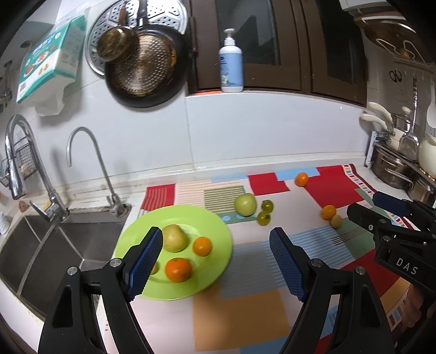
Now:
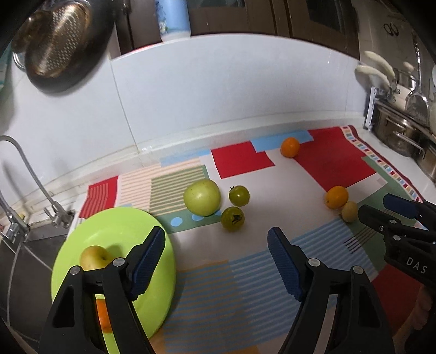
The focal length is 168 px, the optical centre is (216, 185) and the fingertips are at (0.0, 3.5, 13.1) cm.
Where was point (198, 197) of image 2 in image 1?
[244, 203]
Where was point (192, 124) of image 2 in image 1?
[237, 155]
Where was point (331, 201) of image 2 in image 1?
[325, 213]
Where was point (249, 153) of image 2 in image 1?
[273, 181]
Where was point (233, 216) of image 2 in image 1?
[265, 215]
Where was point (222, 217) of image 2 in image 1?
[258, 217]
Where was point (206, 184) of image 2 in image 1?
[250, 195]
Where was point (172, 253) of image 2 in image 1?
[229, 233]
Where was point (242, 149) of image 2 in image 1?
[268, 177]
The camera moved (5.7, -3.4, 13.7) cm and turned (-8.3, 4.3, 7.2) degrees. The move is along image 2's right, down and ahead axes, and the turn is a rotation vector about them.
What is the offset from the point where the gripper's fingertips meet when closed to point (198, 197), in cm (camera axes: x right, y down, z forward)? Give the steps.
Match in image 1: (244, 203)
Lens distortion: small
Without the rotation = (244, 203) rotated by (8.3, -4.3, -7.2) degrees = (232, 176)
Shift in x = 232 − 198 = 34 px
Pixels from centre = 232 − 216 = 16 px
Depth = (focal length × move right − pixels from centre × move ahead) / shift = (168 × 5.7 − 16 × 13.7) / 34 = (957.6 − 219.2) / 34 = 738.4 / 34 = 21.7 cm
Right of the camera = (x − centre x) × depth / focal length = (198 − 216) × 21.7 / 168 = -2.3 cm
Down from the camera = (y − centre y) × depth / focal length = (197 − 185) × 21.7 / 168 = 1.5 cm
Offset = (right, down, depth) − fingertips = (-2.3, 1.5, 21.7) − (0.0, 3.5, 13.1) = (-2.3, -2.0, 8.6) cm
Would the fingertips close on that exact spot? no
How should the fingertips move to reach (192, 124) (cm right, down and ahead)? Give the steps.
Match in image 1: (237, 155)
Lens distortion: too large to triangulate
Depth by eye ≈ 32.3 cm
Right of the camera ≈ -4.8 cm
Down from the camera ≈ -12.4 cm
Offset = (right, down, depth) − fingertips = (-4.8, -12.4, 32.3) − (0.0, 3.5, 13.1) = (-4.8, -15.9, 19.2) cm
Would the fingertips close on that exact spot? no
